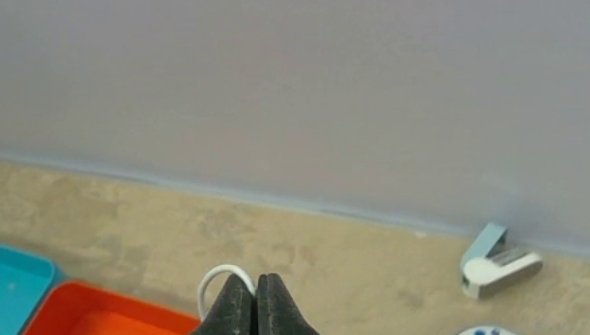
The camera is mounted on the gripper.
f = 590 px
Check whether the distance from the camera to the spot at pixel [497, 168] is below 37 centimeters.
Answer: no
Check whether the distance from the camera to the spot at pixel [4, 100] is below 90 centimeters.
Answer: yes
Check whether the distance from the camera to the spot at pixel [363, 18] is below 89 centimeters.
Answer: yes
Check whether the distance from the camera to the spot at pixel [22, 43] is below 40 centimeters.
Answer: no
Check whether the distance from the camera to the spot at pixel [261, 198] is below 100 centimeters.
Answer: yes
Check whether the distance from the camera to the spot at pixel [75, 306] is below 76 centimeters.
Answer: yes
